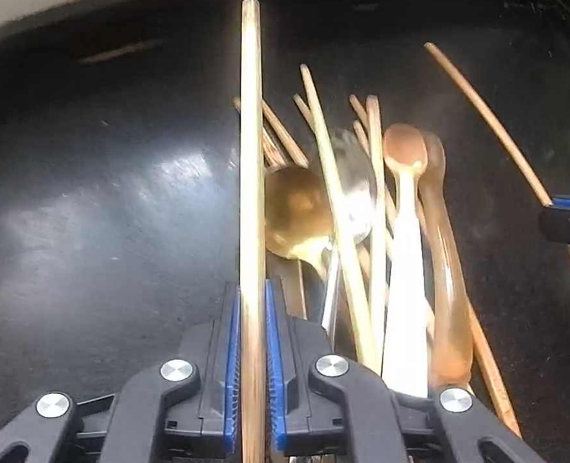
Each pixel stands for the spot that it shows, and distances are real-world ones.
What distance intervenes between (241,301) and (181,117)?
14.0 cm

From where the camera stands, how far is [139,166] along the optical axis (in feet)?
0.65

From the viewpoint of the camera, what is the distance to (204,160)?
206 millimetres

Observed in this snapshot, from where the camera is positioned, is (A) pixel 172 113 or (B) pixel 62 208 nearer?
(B) pixel 62 208

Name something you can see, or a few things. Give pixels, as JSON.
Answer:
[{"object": "pale chopstick", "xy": [253, 175]}]

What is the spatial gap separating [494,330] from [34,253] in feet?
0.79

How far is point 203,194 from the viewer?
19.8 centimetres

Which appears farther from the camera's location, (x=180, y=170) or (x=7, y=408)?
(x=180, y=170)

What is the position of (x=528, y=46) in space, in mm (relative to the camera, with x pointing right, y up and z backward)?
(247, 173, -309)

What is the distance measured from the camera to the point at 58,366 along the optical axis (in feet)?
0.50

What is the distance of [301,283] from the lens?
176 millimetres

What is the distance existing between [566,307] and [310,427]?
0.21 meters

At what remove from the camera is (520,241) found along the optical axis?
0.21 meters

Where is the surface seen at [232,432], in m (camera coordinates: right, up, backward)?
(-0.009, -0.040, -0.071)

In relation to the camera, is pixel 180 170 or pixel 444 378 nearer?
pixel 444 378

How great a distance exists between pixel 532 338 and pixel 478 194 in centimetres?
9.2

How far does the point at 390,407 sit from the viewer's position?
73 millimetres

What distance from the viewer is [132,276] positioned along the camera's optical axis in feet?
0.57
